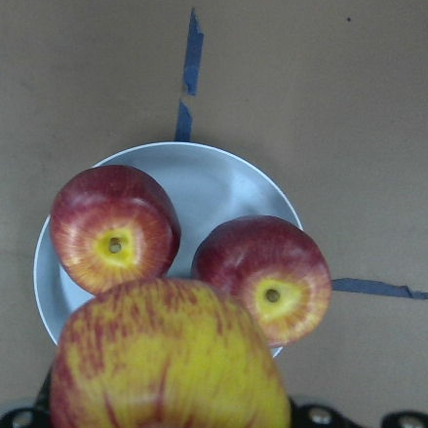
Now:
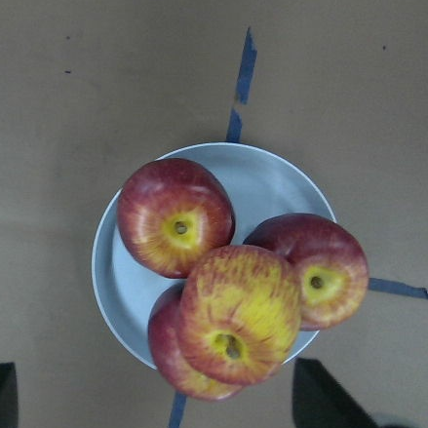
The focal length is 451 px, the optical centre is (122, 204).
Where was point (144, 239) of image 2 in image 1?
[74, 261]
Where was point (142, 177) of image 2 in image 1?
[70, 192]
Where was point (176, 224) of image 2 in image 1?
[111, 241]
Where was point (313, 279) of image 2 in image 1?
[268, 292]
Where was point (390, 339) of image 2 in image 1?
[371, 345]
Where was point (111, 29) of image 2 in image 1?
[38, 23]
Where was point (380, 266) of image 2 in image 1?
[356, 265]
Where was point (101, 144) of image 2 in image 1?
[39, 151]
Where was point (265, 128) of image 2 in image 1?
[217, 122]
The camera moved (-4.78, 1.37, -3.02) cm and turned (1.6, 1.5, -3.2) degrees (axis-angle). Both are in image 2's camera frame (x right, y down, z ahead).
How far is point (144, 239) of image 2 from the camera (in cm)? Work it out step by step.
In image 1: (74, 261)
Lens distortion: small
With the camera's turn undone = (74, 261) rotated by (-1.6, -1.5, 3.2) degrees = (58, 271)
Parallax in x = 58 - 144 = -86 px
Pixels from centre = 58 - 122 = -64 px
Depth = (focal length · move right - pixels from centre · move ahead) / parallax = (451 · (-4.78) - (-64) · (-3.02)) / (-86) = (-2155.78 - 193.28) / (-86) = -2349.06 / (-86) = 27.3 cm
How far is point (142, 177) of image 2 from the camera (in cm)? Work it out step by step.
In image 1: (70, 192)
Lens distortion: small
With the camera's turn undone = (70, 192) rotated by (-1.6, -1.5, 3.2) degrees = (58, 201)
Parallax in x = 58 - 142 = -84 px
Pixels from centre = 58 - 122 = -64 px
Depth = (focal length · move right - pixels from centre · move ahead) / parallax = (451 · (-4.78) - (-64) · (-3.02)) / (-84) = (-2155.78 - 193.28) / (-84) = -2349.06 / (-84) = 28.0 cm
